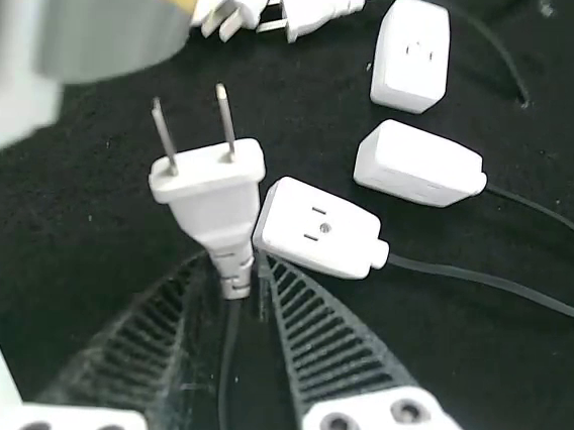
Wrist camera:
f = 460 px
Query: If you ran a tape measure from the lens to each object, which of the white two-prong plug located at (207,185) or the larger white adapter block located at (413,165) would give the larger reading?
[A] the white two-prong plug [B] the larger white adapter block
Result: B
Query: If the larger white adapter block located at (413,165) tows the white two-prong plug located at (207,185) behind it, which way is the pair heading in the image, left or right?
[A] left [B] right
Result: B
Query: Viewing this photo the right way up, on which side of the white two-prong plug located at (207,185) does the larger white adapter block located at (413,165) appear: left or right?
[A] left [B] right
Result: B
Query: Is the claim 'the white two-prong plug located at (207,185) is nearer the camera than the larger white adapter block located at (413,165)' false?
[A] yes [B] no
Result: B
